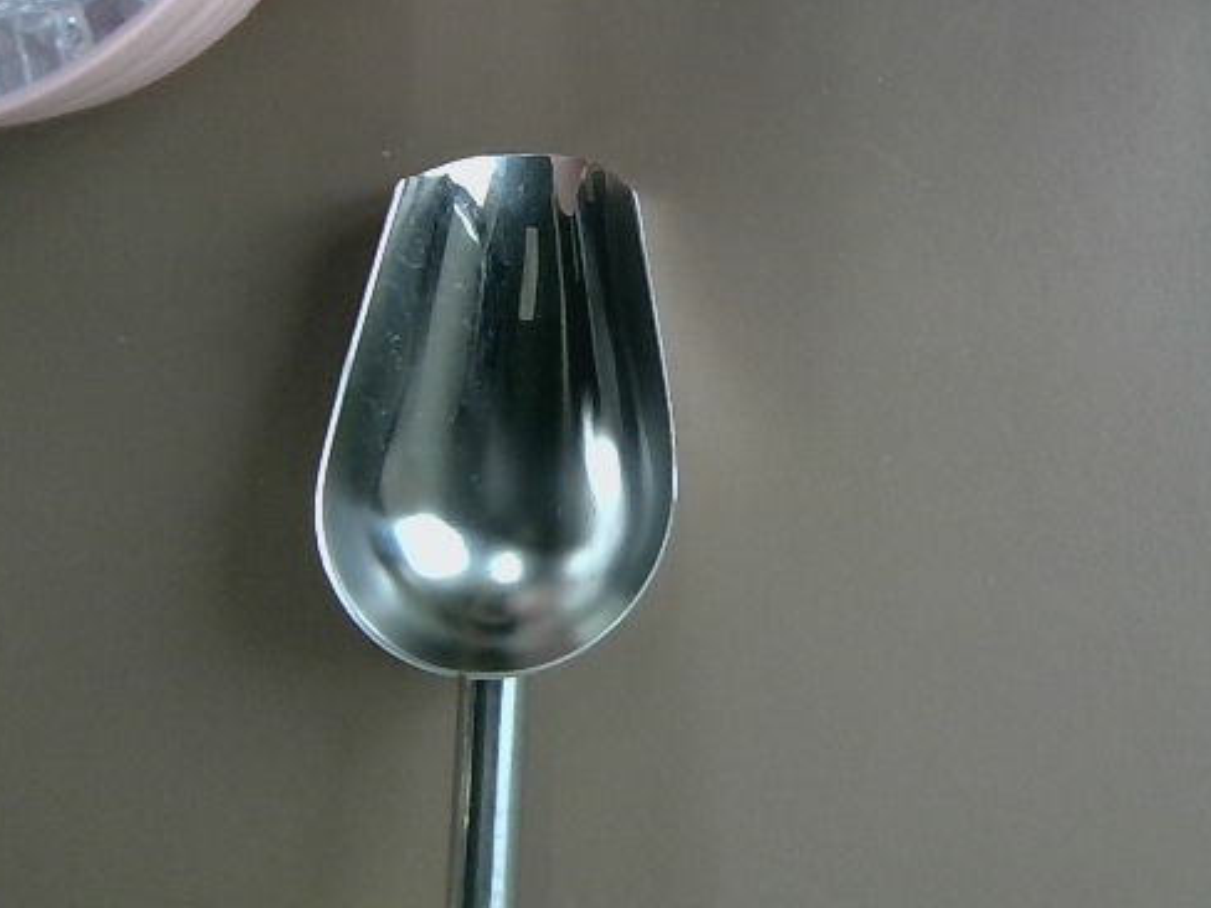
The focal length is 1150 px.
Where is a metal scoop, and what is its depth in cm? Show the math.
Location: (497, 475)
Endpoints: (318, 483), (655, 568)
Size in pixels = sqrt((655 - 318)^2 + (568 - 483)^2) = 348 px
Real size ≈ 9.6 cm
Depth = focal length * real size / size in pixels = 1150 * 9.6 / 348 = 31.7 cm
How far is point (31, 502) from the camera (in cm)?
35.6
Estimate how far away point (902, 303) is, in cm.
34.5
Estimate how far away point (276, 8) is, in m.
0.353
